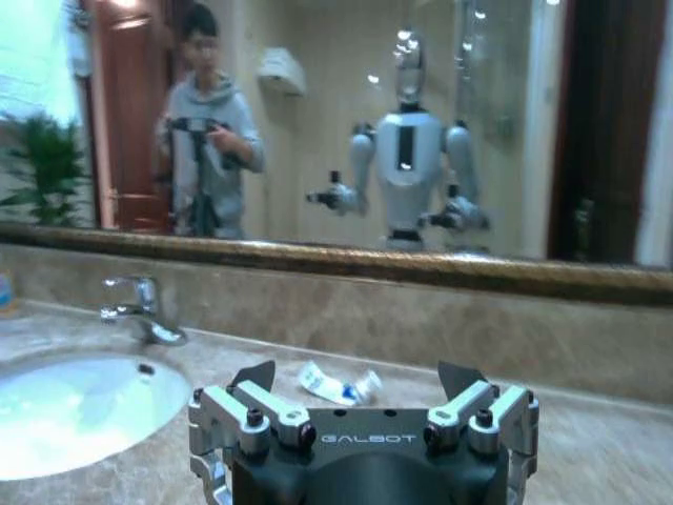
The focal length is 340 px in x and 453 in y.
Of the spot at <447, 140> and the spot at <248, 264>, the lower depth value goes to the spot at <248, 264>.
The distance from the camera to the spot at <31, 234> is 1000 millimetres.
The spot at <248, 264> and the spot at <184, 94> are 764 millimetres apart.
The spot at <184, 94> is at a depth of 1265 millimetres.
